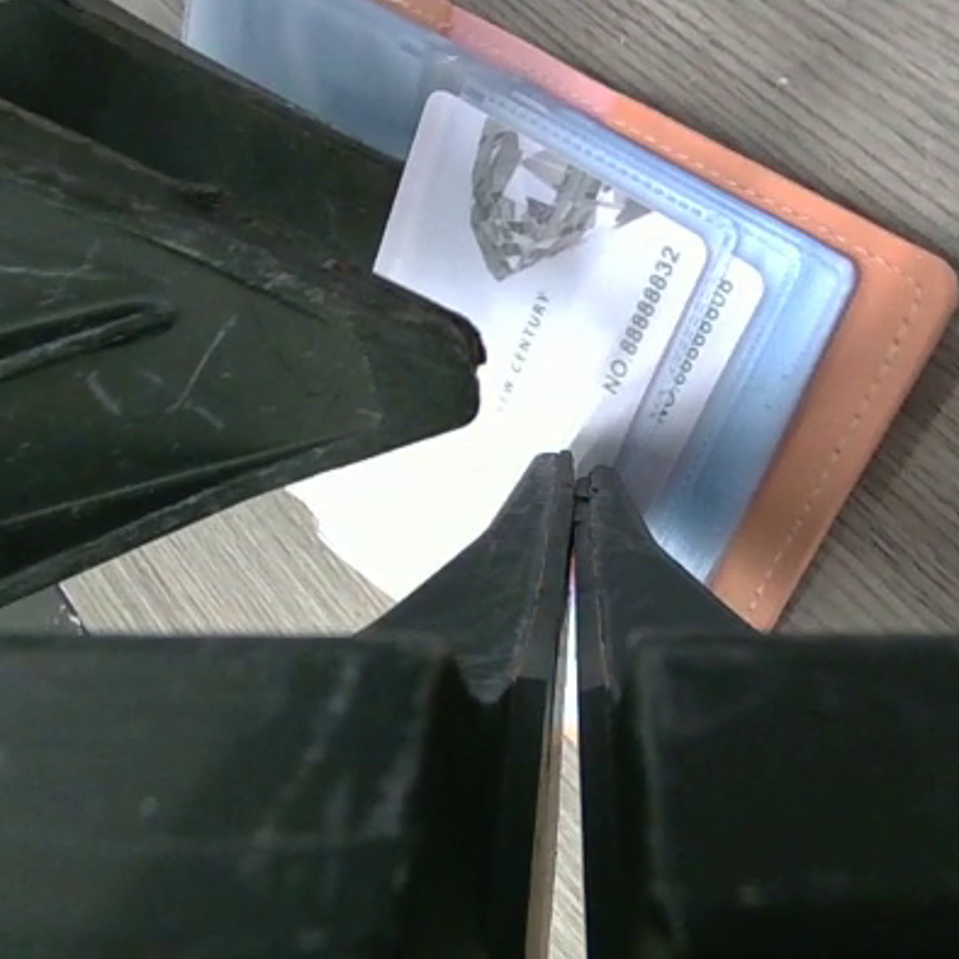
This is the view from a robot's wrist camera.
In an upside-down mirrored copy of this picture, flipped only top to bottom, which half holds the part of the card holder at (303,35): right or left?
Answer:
Left.
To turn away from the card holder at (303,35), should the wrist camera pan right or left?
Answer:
Right.
